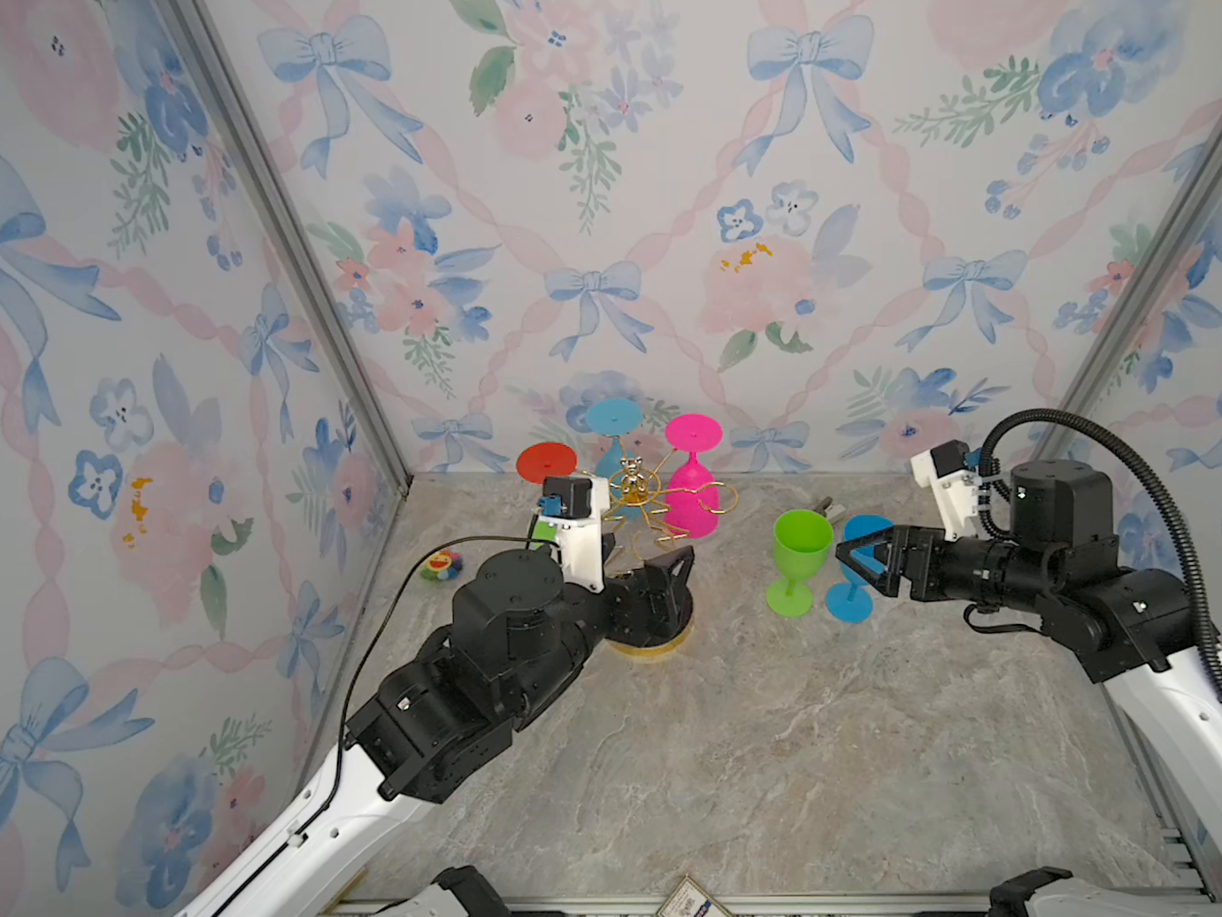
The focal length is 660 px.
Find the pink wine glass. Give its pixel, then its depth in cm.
(692, 490), 80.9 cm
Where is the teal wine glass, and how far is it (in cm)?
(613, 419), 88.1 cm
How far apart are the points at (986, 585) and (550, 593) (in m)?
0.37
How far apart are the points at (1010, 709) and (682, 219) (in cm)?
83.3
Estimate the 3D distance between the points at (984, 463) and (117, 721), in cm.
84.1
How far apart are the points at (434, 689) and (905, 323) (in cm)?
89.9
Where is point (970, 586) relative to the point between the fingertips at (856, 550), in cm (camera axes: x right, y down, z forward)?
7.0, 3.0, -10.6
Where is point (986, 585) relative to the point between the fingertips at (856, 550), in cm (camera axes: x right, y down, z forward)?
7.9, 2.9, -11.7
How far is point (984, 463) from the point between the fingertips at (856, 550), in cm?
15.2
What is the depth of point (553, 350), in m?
1.06
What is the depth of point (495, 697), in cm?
43.1
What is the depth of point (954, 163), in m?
0.85
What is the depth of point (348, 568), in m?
1.09
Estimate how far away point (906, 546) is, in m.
0.59
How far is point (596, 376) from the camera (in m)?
1.10
